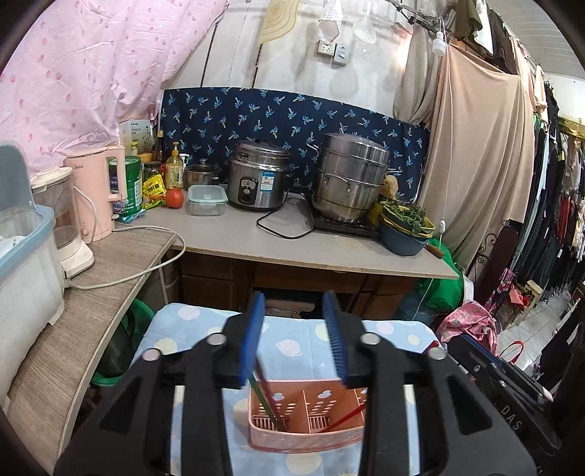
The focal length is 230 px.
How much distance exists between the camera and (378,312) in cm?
95.0

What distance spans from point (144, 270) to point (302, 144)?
0.904 m

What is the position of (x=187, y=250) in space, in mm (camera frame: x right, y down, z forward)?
(-300, 37, 588)

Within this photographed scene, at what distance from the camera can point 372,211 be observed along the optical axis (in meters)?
0.896

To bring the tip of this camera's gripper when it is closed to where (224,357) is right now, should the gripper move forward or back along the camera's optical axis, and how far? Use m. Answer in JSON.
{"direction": "back", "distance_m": 0.059}

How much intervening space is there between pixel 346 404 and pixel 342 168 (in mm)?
714

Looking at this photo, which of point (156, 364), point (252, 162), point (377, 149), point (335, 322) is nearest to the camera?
point (156, 364)

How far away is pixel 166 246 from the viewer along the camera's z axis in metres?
0.517

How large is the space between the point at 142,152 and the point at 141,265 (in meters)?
0.720

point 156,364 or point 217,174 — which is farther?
point 217,174

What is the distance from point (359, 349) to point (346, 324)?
0.055 ft

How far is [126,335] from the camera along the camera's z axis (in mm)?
476

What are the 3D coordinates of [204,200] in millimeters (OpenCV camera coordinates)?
(-310, -128, 738)

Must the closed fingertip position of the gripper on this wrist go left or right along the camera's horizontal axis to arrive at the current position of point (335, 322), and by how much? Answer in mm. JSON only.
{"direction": "right", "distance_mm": 19}

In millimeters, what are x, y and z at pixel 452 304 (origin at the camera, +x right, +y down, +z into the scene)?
(794, 335, 875)

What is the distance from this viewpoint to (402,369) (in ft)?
0.199

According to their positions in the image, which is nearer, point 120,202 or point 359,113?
point 120,202

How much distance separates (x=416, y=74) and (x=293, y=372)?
143.7cm

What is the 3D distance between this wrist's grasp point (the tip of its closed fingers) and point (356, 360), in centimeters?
6.5

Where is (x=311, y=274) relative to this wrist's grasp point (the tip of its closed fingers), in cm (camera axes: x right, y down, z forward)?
(6.5, 9.5, 65.0)

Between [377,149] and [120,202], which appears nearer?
[120,202]

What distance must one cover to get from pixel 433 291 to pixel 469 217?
57.9cm

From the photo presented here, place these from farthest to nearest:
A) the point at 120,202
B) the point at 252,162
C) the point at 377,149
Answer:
the point at 252,162, the point at 377,149, the point at 120,202

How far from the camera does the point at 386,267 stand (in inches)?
27.71

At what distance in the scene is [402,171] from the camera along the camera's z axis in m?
1.046

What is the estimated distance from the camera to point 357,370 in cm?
6.6

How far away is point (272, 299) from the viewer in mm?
1021
